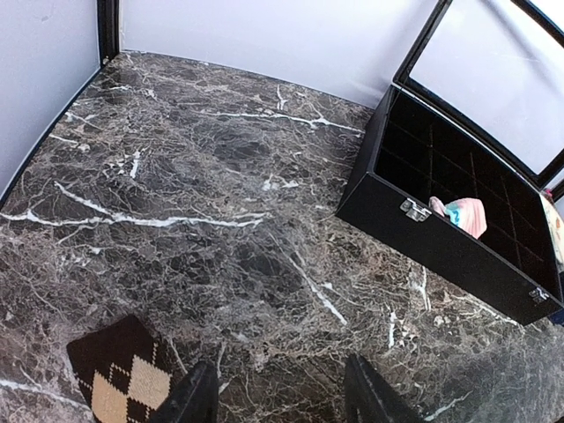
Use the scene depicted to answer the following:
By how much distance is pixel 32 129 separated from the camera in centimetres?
31.3

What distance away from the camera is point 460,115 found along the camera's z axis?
1.399ft

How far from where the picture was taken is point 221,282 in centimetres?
25.9

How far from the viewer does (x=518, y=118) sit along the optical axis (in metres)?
0.428

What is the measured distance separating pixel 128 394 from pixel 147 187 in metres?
0.198

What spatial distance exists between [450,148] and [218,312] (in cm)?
43.9

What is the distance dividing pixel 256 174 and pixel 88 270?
0.672 ft

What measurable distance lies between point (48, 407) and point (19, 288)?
0.106 m

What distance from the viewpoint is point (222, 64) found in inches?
18.64

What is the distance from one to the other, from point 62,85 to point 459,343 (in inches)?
25.37

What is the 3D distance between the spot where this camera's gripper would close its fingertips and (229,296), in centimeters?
17.0

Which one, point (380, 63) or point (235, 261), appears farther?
point (380, 63)

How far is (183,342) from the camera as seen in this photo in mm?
221

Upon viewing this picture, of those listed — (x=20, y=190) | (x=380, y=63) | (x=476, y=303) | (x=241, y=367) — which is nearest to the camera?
(x=241, y=367)

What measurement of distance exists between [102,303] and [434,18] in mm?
536

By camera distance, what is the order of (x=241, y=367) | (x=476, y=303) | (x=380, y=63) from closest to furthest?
(x=241, y=367) < (x=476, y=303) < (x=380, y=63)

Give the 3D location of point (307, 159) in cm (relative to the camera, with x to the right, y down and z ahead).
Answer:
(4.2, -6.8, 38.0)

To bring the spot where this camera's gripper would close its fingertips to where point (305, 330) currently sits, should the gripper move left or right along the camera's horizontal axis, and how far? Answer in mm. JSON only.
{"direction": "right", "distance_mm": 25}

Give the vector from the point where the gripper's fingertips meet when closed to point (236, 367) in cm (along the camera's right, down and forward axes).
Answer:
(-3.3, 7.3, 13.0)

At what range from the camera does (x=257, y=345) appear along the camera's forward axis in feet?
0.773

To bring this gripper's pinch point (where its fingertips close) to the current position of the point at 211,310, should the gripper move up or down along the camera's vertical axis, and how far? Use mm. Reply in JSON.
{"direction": "down", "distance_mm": 31}

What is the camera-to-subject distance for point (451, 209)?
30.3cm

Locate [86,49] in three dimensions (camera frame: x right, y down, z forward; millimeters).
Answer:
(-314, -272, 387)

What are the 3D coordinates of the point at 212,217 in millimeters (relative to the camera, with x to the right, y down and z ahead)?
(-61, 4, 294)

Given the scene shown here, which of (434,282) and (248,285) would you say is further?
(434,282)

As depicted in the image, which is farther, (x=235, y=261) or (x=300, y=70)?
(x=300, y=70)

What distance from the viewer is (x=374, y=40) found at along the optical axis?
16.27 inches
